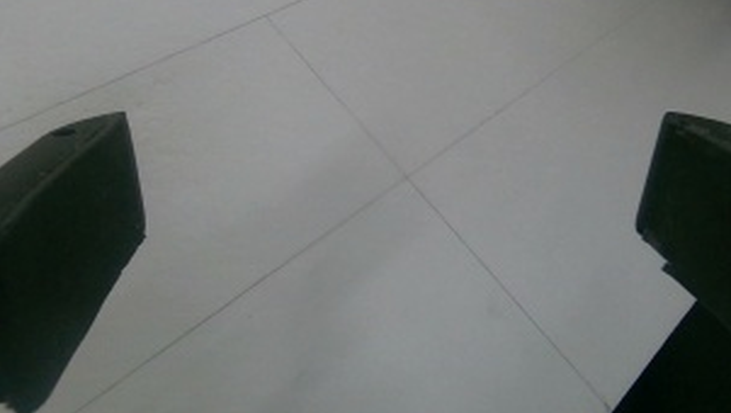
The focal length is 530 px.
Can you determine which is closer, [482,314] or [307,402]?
[307,402]

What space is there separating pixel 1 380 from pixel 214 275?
10.9cm

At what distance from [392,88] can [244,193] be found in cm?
7.8

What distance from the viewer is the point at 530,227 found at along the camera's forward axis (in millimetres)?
208

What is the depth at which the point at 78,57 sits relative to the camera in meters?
0.191

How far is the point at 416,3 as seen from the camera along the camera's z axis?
0.804 feet

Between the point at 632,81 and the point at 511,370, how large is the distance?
0.532ft

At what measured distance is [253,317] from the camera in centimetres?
16.8

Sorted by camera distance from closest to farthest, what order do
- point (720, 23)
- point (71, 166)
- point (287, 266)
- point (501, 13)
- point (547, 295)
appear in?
point (71, 166), point (287, 266), point (547, 295), point (501, 13), point (720, 23)

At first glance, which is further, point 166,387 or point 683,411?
point 683,411

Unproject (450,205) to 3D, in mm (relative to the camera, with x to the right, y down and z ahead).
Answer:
(32, -1, 204)

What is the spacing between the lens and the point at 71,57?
0.624ft

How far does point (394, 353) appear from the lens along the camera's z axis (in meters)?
0.175

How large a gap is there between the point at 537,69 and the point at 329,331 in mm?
158

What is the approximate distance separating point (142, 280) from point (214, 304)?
0.024 m

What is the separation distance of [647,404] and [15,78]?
9.88 inches

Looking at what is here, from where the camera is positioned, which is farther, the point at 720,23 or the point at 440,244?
the point at 720,23

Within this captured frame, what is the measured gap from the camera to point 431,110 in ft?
0.722

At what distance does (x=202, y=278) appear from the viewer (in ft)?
0.556

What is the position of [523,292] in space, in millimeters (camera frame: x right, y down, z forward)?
(58, 31, 196)

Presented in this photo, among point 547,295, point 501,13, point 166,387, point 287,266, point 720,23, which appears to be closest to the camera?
point 166,387

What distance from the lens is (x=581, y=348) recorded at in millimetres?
192

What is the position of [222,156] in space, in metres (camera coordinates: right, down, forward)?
(-0.052, -0.018, 0.189)
